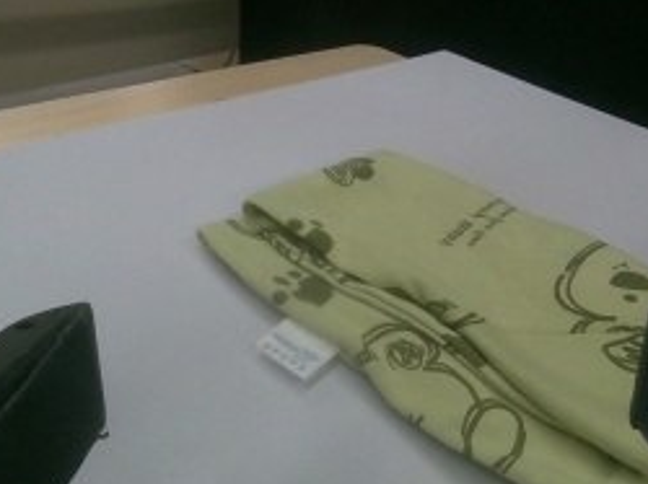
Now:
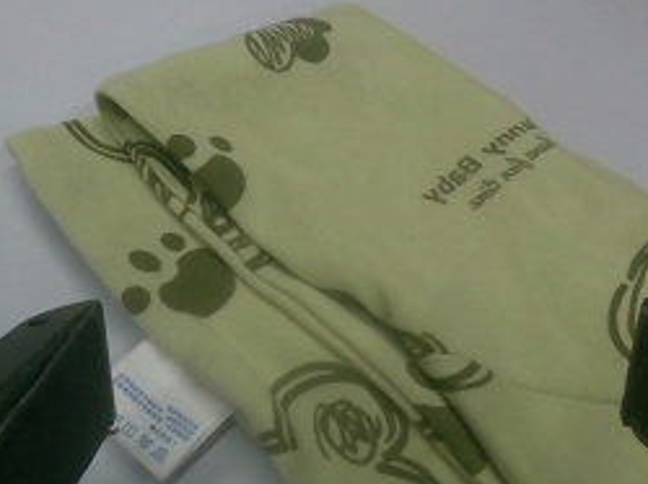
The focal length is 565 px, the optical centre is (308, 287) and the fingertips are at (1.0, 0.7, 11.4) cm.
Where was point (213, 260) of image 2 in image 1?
[318, 281]
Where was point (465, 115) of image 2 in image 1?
[460, 199]
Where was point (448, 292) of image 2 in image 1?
[457, 285]
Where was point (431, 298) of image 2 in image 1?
[447, 287]
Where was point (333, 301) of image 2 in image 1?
[390, 294]
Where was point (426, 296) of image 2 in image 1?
[444, 286]
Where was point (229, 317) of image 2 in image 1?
[332, 305]
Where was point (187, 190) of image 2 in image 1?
[299, 248]
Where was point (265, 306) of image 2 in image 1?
[352, 300]
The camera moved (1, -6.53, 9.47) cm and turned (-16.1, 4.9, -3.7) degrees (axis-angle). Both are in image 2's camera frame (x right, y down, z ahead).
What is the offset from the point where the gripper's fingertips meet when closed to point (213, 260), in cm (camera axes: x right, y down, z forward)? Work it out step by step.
Match in image 1: (318, 281)
Lens distortion: small
With the camera's turn undone = (318, 281) rotated by (16.1, -4.9, 3.7) degrees = (274, 116)
Shift in y = 116 − 260 = -144 px
Pixels from centre = 116 − 287 = -171 px
Depth = (focal length × move down − pixels from centre × move ahead) ÷ shift = (565 × (-6.53) − (-171) × 9.47) ÷ (-144) = (-3689.45 − (-1619.37)) ÷ (-144) = -2070.08 ÷ (-144) = 14.4 cm
Right of the camera = (x − centre x) × depth ÷ focal length = (213 − 308) × 14.4 ÷ 565 = -2.4 cm
Down from the camera = (y − centre y) × depth ÷ focal length = (260 − 287) × 14.4 ÷ 565 = -0.7 cm
Offset = (right, down, depth) − fingertips = (-2.4, -0.7, 14.4) − (1.0, 0.7, 11.4) = (-3.4, -1.4, 3.0) cm
Between the fingers? no
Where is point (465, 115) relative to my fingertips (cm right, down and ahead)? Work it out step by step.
Match in image 1: (460, 199)
Lens distortion: small
With the camera's turn undone = (460, 199) rotated by (16.1, -4.9, 3.7) degrees = (431, 37)
Shift in y = 37 − 115 = -78 px
Pixels from centre = 37 − 287 = -250 px
Depth = (focal length × move down − pixels from centre × move ahead) ÷ shift = (565 × (-6.53) − (-250) × 9.47) ÷ (-78) = (-3689.45 − (-2367.5)) ÷ (-78) = -1321.95 ÷ (-78) = 16.9 cm
Right of the camera = (x − centre x) × depth ÷ focal length = (465 − 308) × 16.9 ÷ 565 = 4.7 cm
Down from the camera = (y − centre y) × depth ÷ focal length = (115 − 287) × 16.9 ÷ 565 = -5.1 cm
Offset = (right, down, depth) − fingertips = (4.7, -5.1, 16.9) − (1.0, 0.7, 11.4) = (3.7, -5.8, 5.5) cm
Between the fingers? no
